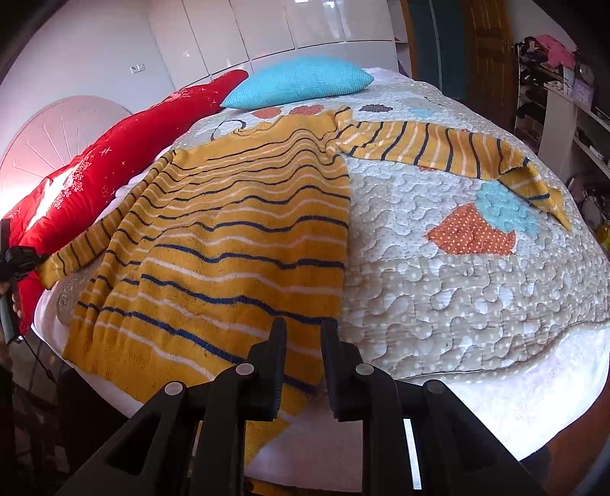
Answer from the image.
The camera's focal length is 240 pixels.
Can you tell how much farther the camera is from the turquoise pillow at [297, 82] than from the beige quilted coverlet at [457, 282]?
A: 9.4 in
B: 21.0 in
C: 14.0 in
C
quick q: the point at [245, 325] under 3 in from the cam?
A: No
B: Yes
A
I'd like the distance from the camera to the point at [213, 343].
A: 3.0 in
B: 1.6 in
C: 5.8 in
C
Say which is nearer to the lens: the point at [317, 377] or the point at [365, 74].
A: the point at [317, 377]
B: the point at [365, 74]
A
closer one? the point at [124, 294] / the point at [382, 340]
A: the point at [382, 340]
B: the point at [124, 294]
A
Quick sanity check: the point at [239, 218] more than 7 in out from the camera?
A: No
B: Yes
B
